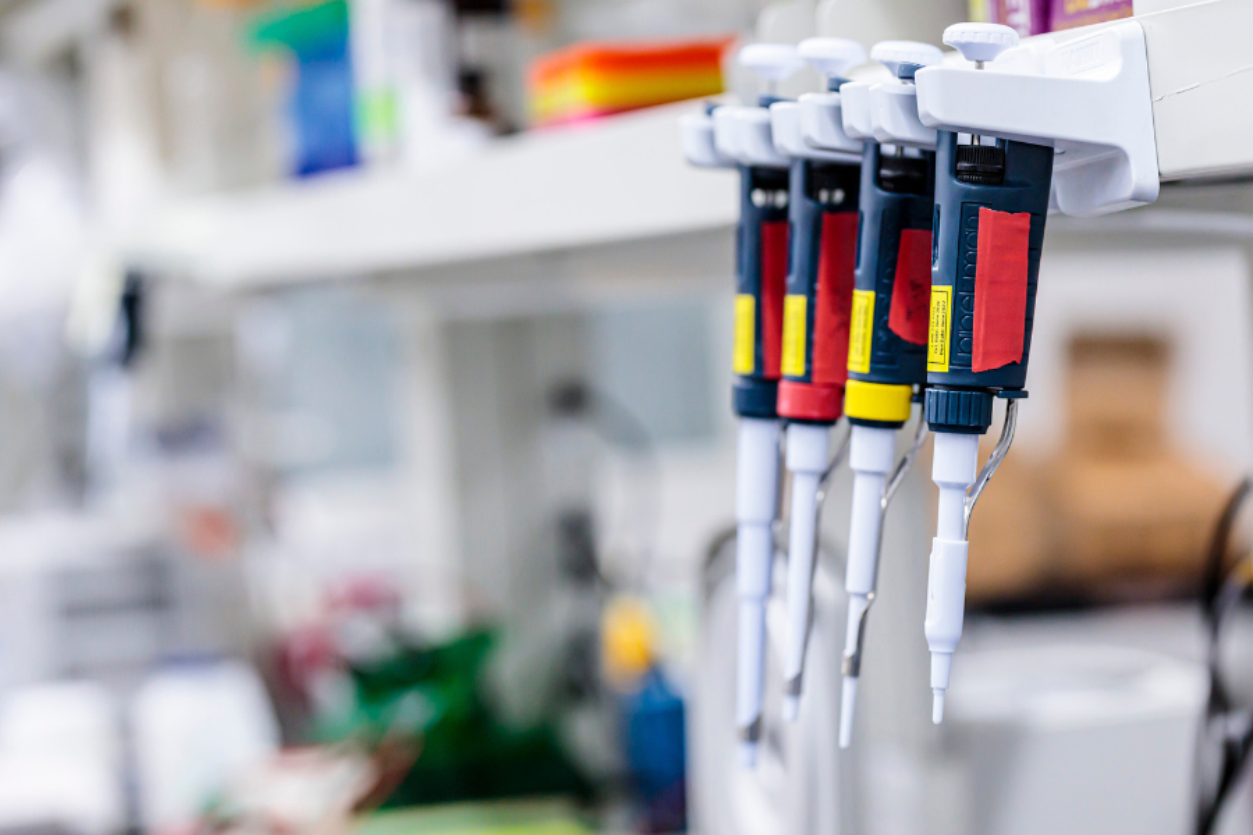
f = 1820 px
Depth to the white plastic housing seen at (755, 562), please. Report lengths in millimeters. about 601 mm
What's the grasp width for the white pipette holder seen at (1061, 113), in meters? about 0.051 m
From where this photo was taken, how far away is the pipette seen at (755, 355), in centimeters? about 59.2 cm
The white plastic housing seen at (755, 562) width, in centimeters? about 1.2 cm
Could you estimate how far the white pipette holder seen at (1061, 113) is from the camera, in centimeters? about 51.9 cm
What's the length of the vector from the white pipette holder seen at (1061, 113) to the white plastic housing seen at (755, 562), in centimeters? about 17.8 cm
